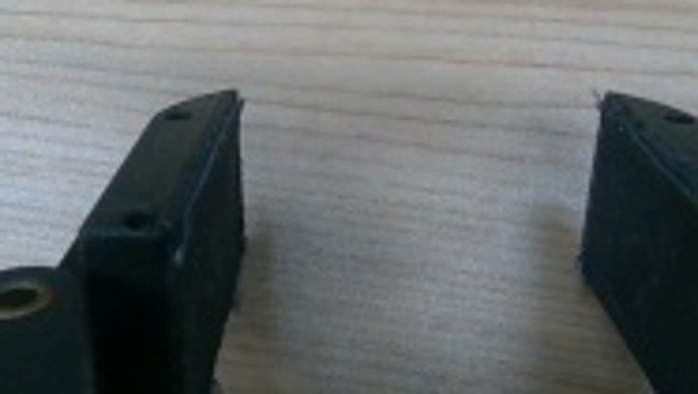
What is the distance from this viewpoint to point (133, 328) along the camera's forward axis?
0.235 ft

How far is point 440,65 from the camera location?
12.7cm

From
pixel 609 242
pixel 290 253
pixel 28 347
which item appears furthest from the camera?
pixel 290 253

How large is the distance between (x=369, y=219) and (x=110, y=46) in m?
0.05

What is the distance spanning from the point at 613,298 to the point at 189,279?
0.172 feet

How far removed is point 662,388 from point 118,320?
0.05m

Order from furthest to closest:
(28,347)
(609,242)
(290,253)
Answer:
(290,253)
(609,242)
(28,347)

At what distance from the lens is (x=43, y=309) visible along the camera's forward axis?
0.218 ft

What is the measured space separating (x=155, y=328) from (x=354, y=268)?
45 millimetres

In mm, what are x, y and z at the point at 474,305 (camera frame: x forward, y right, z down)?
(111, 17, 14)

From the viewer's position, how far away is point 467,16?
13.2 cm

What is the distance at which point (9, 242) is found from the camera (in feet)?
0.37

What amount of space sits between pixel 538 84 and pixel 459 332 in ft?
0.14

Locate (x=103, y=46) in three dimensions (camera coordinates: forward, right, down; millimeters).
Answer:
(128, -39, -24)

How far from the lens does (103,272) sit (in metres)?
0.07

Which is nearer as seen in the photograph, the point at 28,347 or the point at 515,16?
the point at 28,347

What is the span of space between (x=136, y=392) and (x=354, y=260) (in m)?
0.04

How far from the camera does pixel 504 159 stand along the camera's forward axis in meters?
0.12

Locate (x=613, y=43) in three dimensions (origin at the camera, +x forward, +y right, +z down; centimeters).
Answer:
(13.0, 4.2, -2.5)

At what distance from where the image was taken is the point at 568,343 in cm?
10.9

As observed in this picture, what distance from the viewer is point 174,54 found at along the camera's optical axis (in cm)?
12.8

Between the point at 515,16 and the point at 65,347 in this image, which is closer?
the point at 65,347

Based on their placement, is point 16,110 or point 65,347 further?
point 16,110
